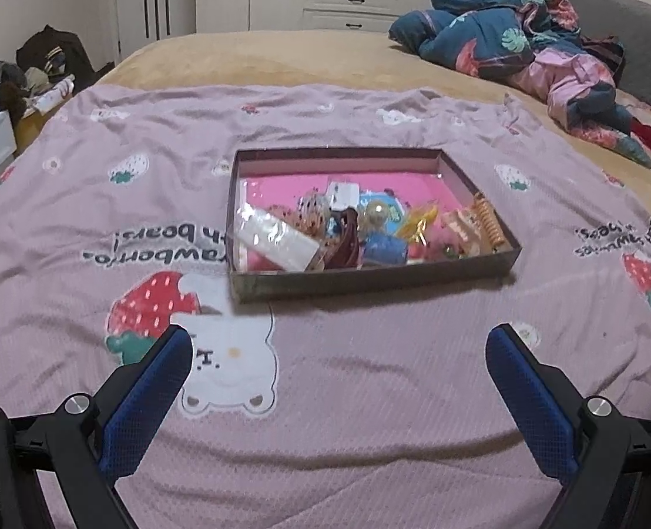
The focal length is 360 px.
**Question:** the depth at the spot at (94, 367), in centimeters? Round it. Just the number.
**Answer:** 25

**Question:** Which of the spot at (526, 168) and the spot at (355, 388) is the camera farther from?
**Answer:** spot at (526, 168)

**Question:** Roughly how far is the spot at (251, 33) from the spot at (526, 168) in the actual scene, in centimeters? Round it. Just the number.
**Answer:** 142

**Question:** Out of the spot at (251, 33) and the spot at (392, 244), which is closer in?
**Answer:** spot at (392, 244)

